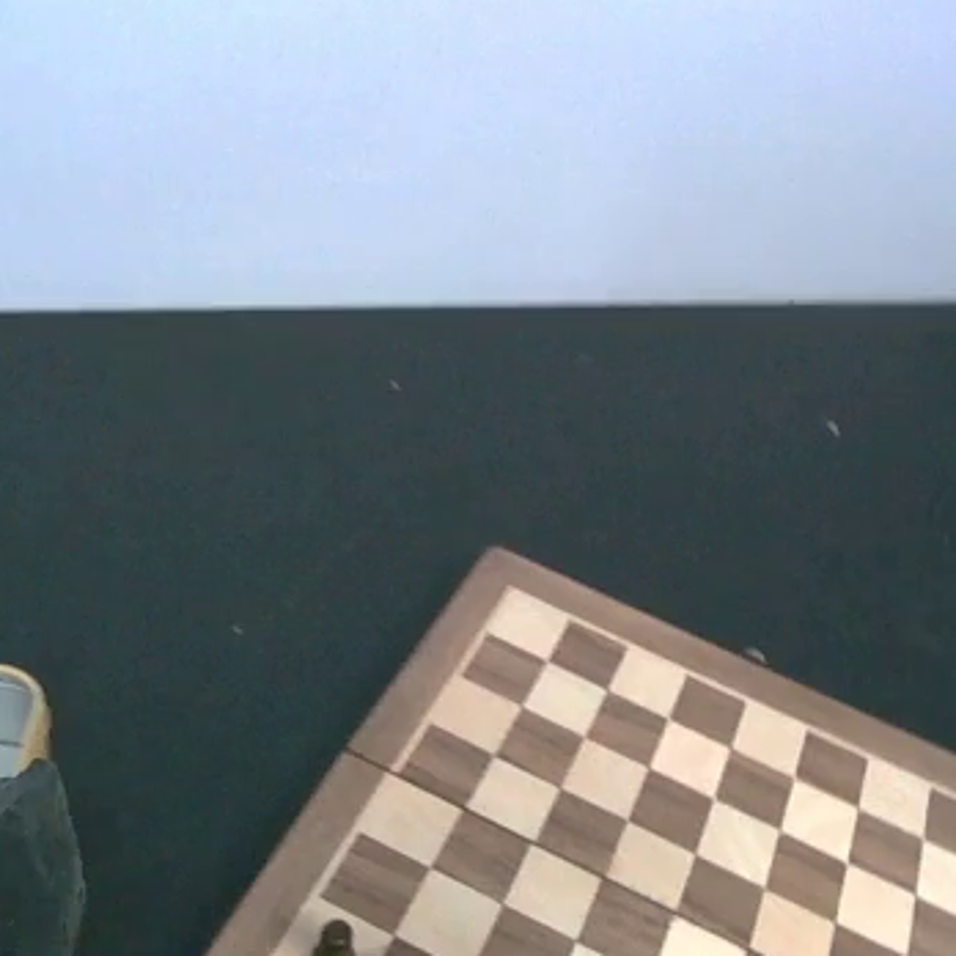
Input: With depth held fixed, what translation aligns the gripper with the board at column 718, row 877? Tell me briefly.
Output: About 0.056 m right and 0.263 m down.
